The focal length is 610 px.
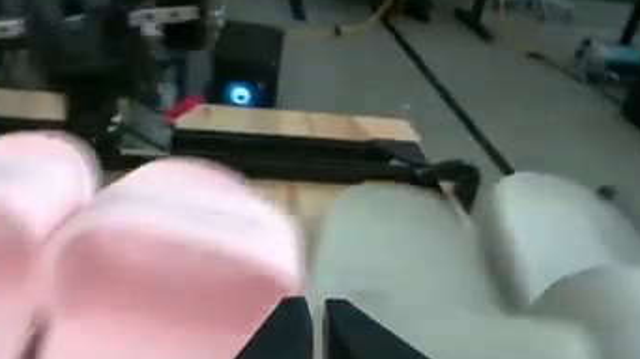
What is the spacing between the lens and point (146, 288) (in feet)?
0.706

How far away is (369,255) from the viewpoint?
288 millimetres

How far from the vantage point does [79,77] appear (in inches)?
17.26

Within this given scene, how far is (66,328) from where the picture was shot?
0.209 meters

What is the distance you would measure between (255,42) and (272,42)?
64 millimetres

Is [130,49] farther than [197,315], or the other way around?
[130,49]

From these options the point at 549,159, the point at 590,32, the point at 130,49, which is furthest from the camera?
the point at 590,32

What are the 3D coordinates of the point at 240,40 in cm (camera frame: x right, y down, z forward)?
(-28.4, -48.8, 217.1)

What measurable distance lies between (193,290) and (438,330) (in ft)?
0.284

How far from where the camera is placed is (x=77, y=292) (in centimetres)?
21.2

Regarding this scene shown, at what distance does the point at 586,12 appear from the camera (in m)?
4.791

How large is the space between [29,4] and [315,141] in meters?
0.384

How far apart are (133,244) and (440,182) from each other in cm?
52.4

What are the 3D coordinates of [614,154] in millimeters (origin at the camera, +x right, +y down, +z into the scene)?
(1433, -118, 3110)

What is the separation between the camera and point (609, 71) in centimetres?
401.8

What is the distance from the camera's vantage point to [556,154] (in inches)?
118.80

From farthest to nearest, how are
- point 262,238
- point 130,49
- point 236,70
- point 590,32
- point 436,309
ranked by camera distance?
point 590,32, point 236,70, point 130,49, point 262,238, point 436,309

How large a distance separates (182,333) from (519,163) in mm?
2826

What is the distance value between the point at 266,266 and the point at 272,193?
17.18 inches

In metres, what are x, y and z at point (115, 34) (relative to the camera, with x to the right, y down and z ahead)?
(-0.148, -0.104, 0.435)

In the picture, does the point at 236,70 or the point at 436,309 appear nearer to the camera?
the point at 436,309

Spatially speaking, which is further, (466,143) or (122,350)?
(466,143)

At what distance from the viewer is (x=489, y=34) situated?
462.4 cm
